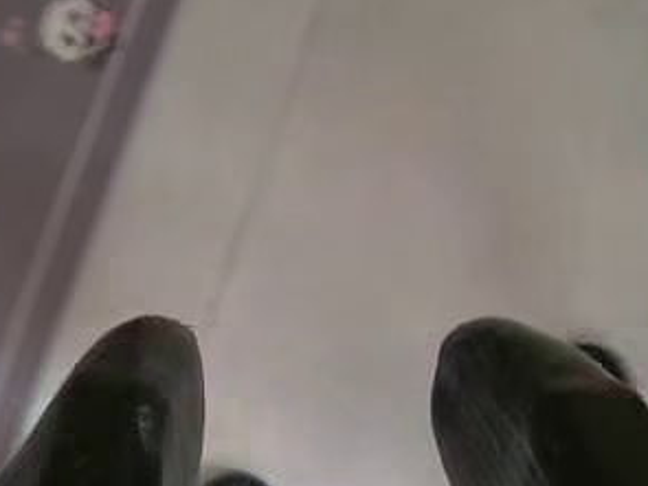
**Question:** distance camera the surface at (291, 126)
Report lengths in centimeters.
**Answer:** 63.2cm.

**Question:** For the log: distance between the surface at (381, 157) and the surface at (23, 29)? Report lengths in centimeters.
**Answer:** 26.5cm.

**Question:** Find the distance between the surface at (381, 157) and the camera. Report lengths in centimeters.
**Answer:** 64.1cm.

